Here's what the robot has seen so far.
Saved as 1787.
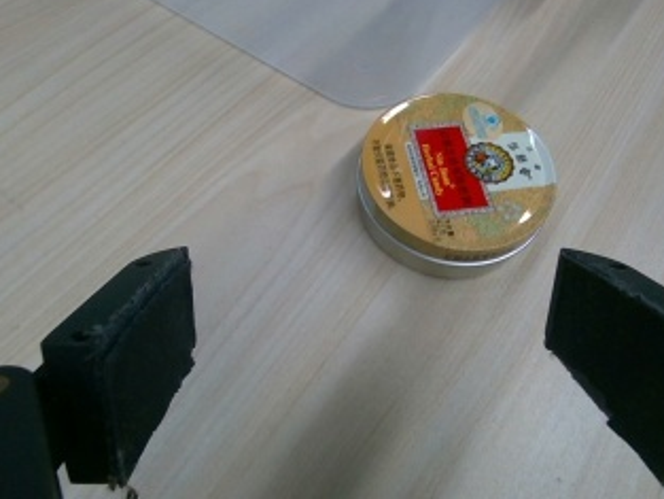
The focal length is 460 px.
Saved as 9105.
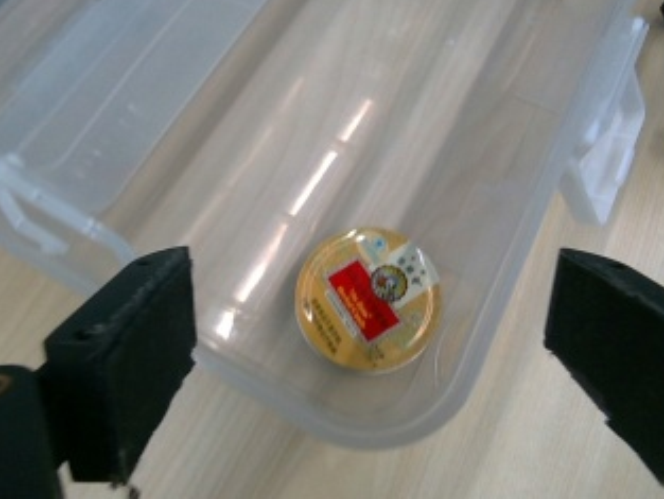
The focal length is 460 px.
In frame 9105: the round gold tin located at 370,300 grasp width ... 6.8 cm
